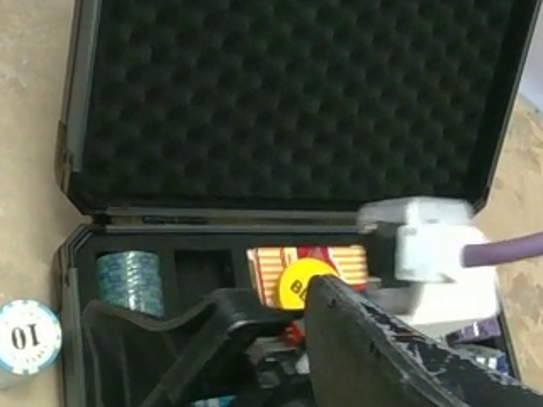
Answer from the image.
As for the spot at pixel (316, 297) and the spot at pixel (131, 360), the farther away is the spot at pixel (131, 360).
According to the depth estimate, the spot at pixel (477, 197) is 0.59 m from the camera.
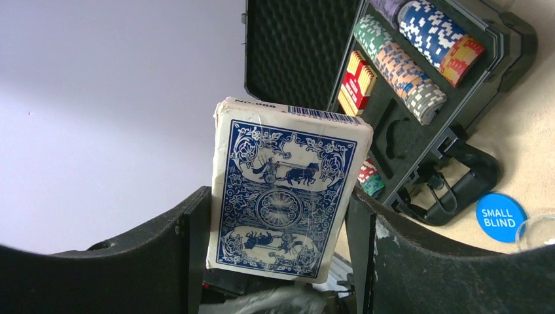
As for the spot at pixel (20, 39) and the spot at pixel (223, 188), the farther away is the spot at pixel (20, 39).
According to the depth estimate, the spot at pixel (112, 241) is 0.08 m from the camera.
